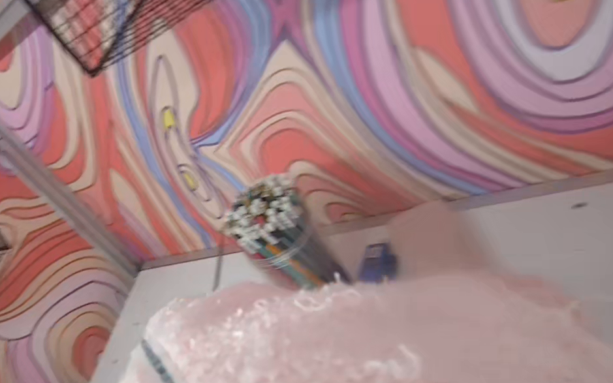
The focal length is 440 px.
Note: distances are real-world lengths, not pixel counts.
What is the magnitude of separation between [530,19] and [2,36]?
61.7 cm

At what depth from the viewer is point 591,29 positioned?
48.8cm

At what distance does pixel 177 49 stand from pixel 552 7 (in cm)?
38.9

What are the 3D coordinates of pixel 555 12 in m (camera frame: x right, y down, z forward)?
(0.213, -0.142, 0.484)

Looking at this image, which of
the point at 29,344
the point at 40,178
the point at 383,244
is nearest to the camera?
the point at 383,244

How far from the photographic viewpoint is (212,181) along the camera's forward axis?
2.310 feet

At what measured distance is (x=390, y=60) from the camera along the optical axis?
0.53 metres

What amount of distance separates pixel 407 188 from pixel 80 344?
2.093 feet

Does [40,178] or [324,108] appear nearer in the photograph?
[324,108]

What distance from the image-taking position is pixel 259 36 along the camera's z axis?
54.4cm

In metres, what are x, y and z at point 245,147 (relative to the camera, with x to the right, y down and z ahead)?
(-0.093, -0.057, 0.646)

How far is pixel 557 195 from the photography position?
55.1 cm

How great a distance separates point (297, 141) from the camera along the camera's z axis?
624mm

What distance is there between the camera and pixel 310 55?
547mm

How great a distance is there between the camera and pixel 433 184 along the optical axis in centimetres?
62.4

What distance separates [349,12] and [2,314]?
0.67m

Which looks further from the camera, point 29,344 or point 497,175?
point 29,344

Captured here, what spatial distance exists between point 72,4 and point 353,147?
0.40 m

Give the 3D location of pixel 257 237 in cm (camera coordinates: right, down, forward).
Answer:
(-5.1, 4.3, 43.3)

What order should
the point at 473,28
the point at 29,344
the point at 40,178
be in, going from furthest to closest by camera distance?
the point at 40,178 > the point at 29,344 > the point at 473,28

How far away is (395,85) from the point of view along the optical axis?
550 mm

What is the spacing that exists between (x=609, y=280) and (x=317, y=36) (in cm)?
36.0
